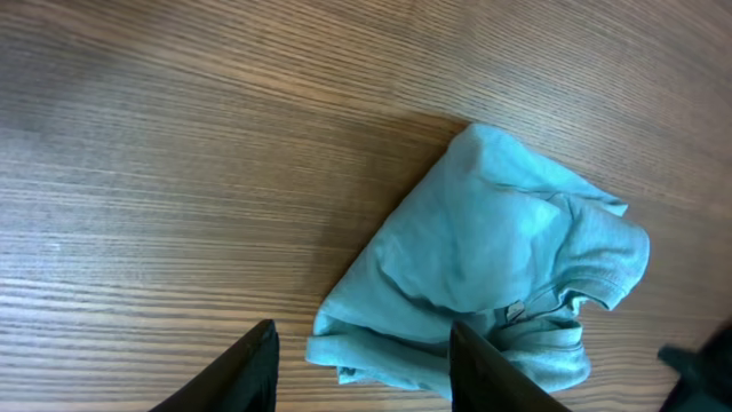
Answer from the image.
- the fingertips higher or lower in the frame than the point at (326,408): higher
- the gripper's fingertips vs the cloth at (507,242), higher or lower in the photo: lower
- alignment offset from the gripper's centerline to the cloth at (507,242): right: 0.087 metres, down: 0.047 metres
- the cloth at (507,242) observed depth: 0.228 metres
